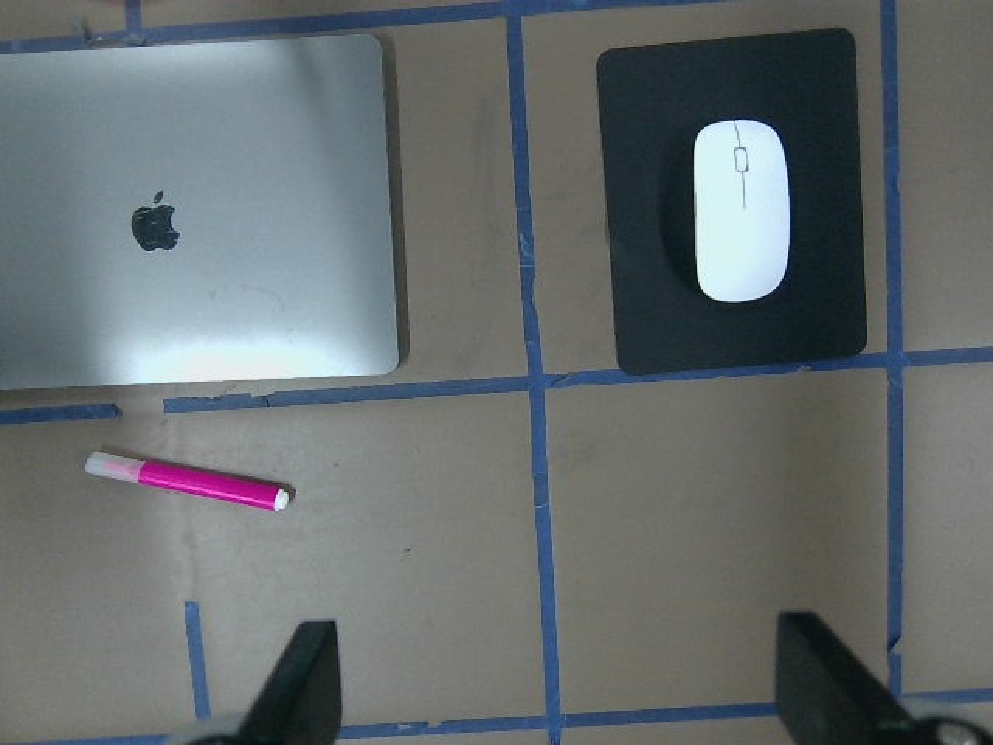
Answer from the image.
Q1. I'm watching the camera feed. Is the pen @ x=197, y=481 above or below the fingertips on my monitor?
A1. Above.

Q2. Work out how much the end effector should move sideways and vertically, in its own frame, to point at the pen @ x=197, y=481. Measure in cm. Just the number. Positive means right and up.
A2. -21.6, -4.5

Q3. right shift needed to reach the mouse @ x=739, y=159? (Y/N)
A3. Y.

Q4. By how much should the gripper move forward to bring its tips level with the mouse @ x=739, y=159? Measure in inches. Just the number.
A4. 11.8

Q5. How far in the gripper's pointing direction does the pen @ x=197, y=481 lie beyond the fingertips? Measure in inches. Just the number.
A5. 12.6

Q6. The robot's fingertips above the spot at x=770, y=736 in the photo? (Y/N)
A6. Y.

